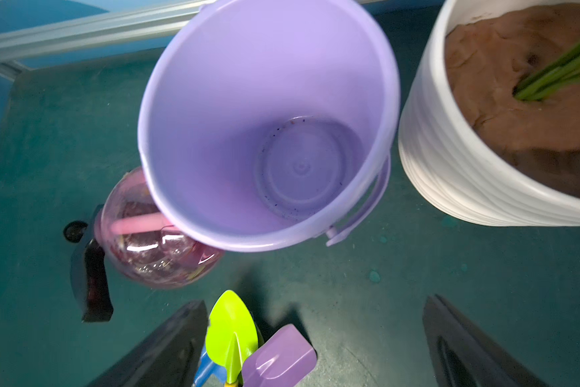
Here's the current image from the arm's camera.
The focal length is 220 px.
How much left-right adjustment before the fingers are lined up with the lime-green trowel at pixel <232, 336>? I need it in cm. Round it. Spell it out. ten centimetres to the left
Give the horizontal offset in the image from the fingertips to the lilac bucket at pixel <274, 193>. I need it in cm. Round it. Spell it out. five centimetres to the left
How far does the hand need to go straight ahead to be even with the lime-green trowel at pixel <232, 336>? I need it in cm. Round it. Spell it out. twelve centimetres
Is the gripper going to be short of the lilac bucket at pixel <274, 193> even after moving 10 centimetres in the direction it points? yes
